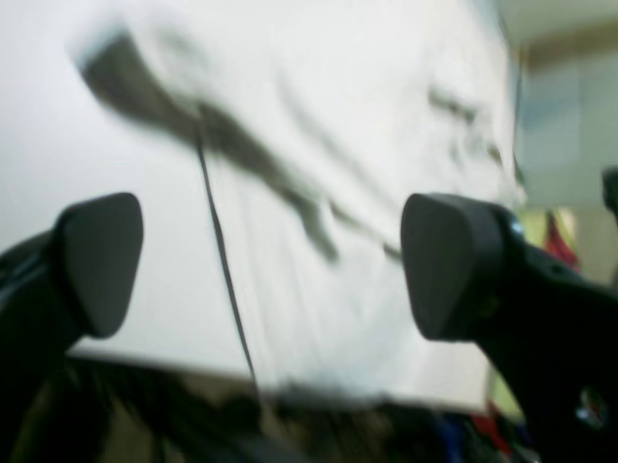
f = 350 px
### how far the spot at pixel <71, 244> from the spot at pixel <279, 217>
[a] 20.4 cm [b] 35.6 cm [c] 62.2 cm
a

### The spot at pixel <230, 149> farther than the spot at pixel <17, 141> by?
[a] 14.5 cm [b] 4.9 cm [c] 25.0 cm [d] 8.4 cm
d

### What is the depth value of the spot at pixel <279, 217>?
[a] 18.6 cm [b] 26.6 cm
b

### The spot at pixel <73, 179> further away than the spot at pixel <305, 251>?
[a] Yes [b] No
b

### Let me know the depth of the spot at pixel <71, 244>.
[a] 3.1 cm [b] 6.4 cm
b

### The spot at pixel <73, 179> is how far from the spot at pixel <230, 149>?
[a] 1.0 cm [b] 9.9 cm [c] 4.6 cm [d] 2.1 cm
b

